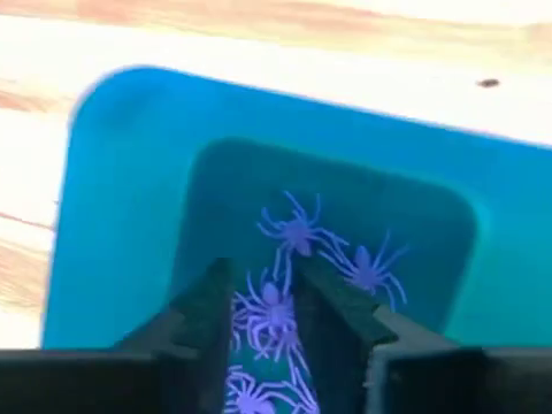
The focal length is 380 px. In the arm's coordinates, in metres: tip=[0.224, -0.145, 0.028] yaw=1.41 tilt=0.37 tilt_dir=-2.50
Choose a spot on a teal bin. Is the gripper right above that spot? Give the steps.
Teal bin: pixel (132, 173)
Going straight down, the gripper lands at: (283, 247)
Gap right in the picture: about -0.063 m
Gap up in the picture: about 0.027 m
Picture right, in the arm's axes = (cos(yaw), sin(yaw)) = (cos(1.41), sin(1.41)) = (0.160, 0.987)
Picture up, in the arm's axes = (-sin(yaw), cos(yaw)) = (-0.987, 0.160)
Move = gap right * picture right + gap up * picture up = -0.063 * (0.160, 0.987) + 0.027 * (-0.987, 0.160) = (-0.037, -0.058) m
New position = tip + move = (0.224, -0.145) + (-0.037, -0.058) = (0.187, -0.203) m
Distance to move = sqrt((-0.037)^2 + (-0.058)^2) = 0.069 m
Lined up (within 0.02 m)? 0.069 >= 0.02, so no
